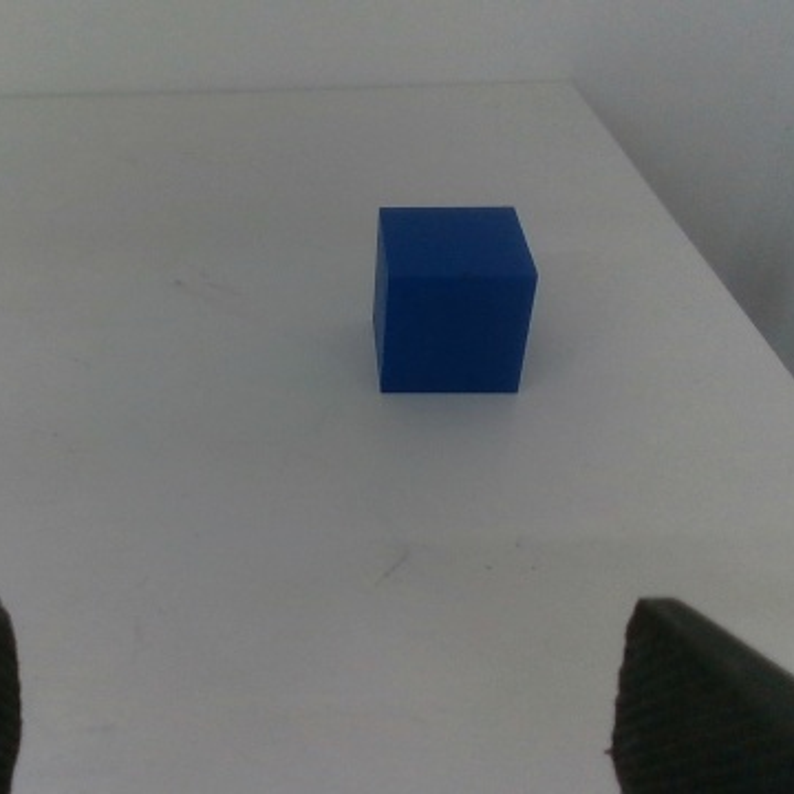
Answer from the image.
Under 100 mm from my fingertips to the blue cube?
A: Yes
B: No
Answer: B
